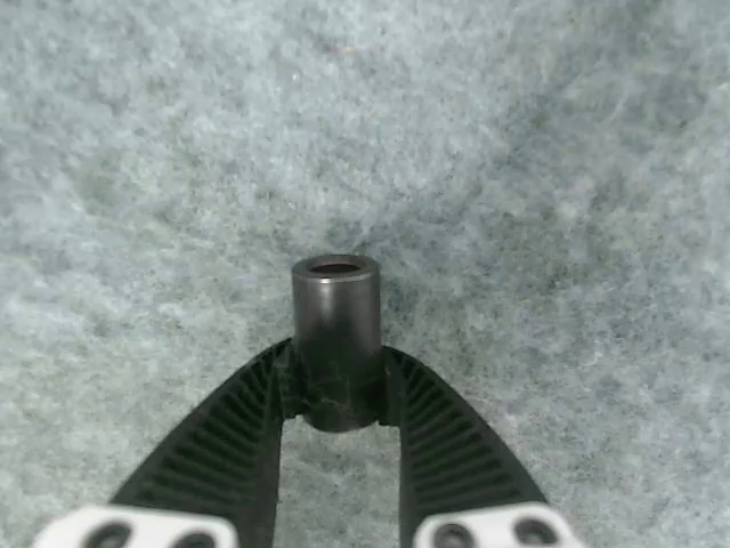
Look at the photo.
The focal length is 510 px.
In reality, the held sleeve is 0.019 meters wide.
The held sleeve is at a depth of 0.104 meters.
